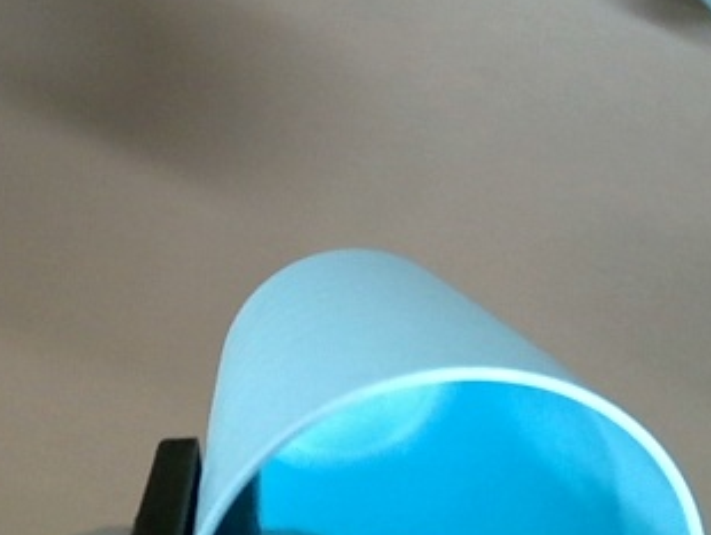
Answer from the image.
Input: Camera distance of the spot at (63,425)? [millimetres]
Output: It's roughly 441 millimetres from the lens.
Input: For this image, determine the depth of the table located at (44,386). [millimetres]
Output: It's roughly 431 millimetres from the lens.
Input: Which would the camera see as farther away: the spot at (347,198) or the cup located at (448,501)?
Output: The spot at (347,198) is further.
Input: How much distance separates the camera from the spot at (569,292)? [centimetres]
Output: Roughly 41.2 centimetres from the viewpoint.
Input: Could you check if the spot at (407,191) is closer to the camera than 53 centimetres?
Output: yes
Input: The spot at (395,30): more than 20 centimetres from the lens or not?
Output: yes
